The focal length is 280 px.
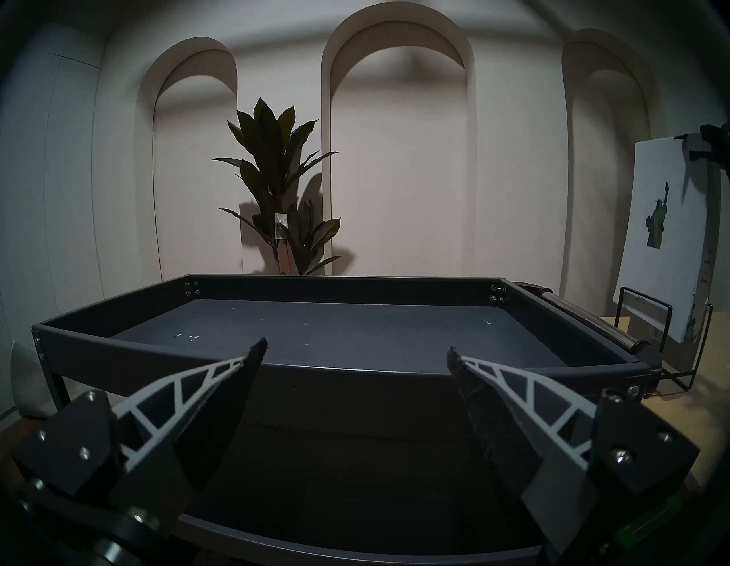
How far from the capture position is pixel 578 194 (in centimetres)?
145.6

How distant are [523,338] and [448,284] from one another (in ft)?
0.57

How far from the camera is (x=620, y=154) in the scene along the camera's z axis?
1362 mm

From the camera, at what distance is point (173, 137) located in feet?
5.48

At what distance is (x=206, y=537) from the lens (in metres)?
0.26

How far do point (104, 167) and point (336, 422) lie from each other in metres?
2.37

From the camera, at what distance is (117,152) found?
1543 millimetres

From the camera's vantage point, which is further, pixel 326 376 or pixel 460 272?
pixel 460 272

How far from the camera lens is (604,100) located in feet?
4.31

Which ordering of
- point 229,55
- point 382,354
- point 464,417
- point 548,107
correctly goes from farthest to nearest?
point 229,55 → point 548,107 → point 382,354 → point 464,417

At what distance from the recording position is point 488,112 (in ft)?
4.21

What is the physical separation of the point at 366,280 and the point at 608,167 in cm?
184.8

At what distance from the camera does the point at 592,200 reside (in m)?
1.45

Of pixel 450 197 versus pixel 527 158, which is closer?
pixel 527 158

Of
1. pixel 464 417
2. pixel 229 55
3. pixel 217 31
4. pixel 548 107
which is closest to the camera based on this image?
pixel 464 417

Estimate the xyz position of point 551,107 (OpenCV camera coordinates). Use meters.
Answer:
(0.994, -0.894, 1.225)

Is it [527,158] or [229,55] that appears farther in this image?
[229,55]

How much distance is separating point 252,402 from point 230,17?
6.876 ft

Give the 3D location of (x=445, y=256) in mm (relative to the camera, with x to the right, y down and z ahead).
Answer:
(517, -148, 1623)

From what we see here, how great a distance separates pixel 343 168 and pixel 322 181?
0.740ft

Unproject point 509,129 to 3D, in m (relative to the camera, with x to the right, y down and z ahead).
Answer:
(0.763, -0.764, 1.284)

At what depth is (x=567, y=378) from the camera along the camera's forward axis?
0.18 metres

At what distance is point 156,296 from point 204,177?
5.020 ft
